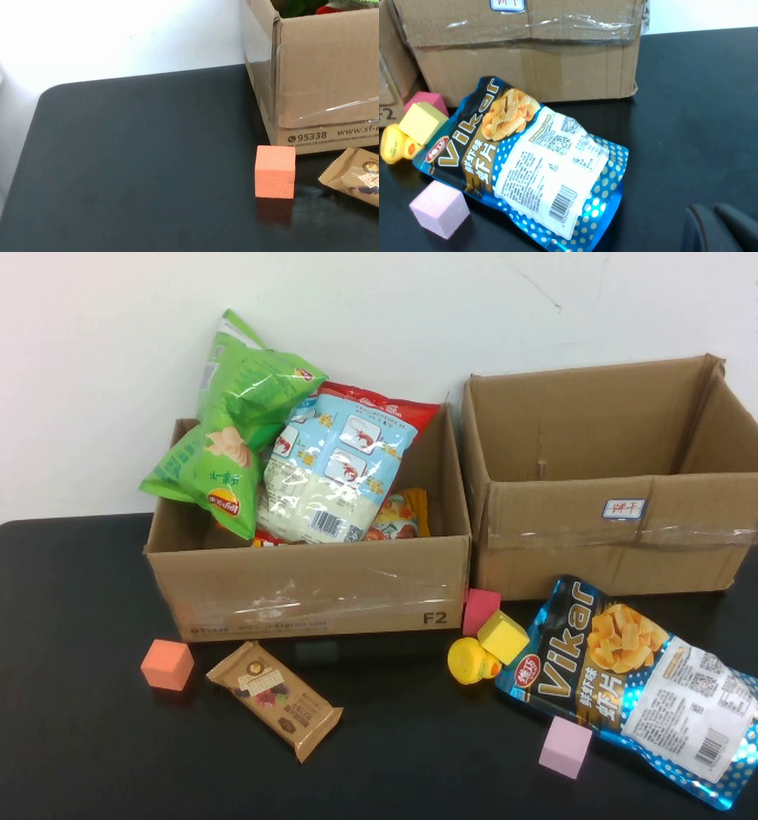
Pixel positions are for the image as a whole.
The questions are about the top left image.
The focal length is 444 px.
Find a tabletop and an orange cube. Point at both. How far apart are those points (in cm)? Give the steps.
Tabletop: pixel (135, 207), depth ≈ 41.2 cm
Orange cube: pixel (275, 171), depth ≈ 39.0 cm
Gap across the image ≈ 13.1 cm
Depth gap = 41.2 - 39.0 = 2.2 cm
Straight-line distance = √(gap across the image² + depth gap²) = √(13.1² + 2.2²) = 13.3 cm
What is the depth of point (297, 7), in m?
0.49
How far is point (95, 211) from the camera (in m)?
0.41
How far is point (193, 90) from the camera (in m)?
0.56
